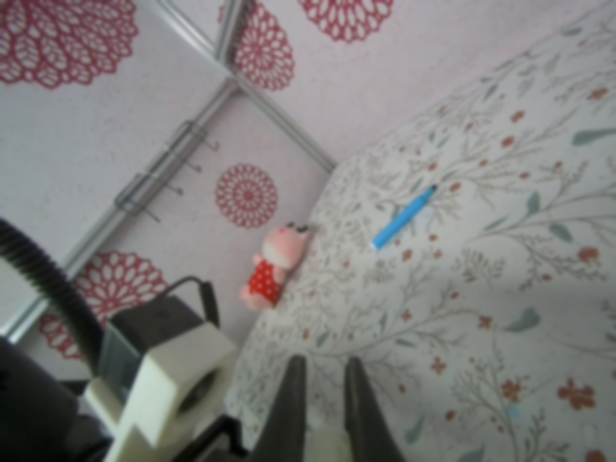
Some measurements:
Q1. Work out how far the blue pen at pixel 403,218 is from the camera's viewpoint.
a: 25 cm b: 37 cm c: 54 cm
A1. b

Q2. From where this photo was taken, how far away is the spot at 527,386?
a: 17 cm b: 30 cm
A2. a

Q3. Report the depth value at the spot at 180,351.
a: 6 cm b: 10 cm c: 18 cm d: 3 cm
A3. b

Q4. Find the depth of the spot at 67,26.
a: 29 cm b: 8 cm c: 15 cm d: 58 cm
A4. d

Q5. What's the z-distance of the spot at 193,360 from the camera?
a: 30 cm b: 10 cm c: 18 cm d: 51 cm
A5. b

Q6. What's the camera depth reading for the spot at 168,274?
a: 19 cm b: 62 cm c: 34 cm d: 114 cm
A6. b

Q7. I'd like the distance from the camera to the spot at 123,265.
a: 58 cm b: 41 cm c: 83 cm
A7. a

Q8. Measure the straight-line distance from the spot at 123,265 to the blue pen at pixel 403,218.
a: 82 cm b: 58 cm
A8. b

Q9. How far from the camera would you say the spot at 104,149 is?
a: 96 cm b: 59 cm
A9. b

